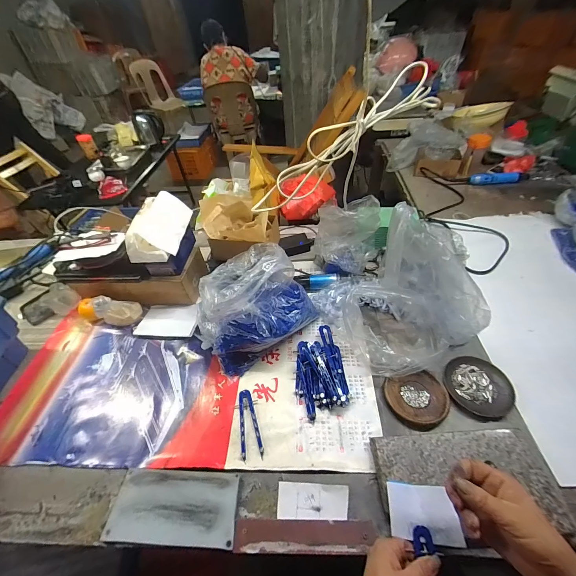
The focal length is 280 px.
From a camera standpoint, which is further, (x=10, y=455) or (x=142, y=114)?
(x=142, y=114)

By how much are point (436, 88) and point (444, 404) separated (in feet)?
7.016

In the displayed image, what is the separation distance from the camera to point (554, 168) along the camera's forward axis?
4.078ft

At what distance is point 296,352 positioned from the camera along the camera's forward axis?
627 millimetres

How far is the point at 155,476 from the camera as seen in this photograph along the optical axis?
0.480 meters

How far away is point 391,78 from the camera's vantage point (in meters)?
1.702

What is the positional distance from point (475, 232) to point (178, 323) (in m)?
0.861

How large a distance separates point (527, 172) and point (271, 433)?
145.7 cm

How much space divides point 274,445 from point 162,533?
0.669ft

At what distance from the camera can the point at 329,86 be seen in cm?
167.9

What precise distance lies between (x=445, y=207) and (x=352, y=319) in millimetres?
754

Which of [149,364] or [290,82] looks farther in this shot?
[290,82]

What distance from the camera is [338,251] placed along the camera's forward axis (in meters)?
0.716

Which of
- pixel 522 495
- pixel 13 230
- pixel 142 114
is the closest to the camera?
pixel 522 495

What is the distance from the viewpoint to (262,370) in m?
0.612

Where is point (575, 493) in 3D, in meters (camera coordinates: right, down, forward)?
(0.422, 0.302, 0.413)

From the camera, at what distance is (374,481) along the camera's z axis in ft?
1.485

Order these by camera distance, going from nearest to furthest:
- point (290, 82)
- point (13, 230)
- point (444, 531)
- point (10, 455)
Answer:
point (444, 531) → point (10, 455) → point (13, 230) → point (290, 82)

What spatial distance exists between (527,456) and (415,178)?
3.345 feet

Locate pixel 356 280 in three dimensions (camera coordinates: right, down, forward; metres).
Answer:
(0.175, -0.020, 0.716)

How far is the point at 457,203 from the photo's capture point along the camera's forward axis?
1044 mm

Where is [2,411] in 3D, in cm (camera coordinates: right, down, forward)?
(-59.7, 25.8, 58.7)

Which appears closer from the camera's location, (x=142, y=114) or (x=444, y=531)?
(x=444, y=531)
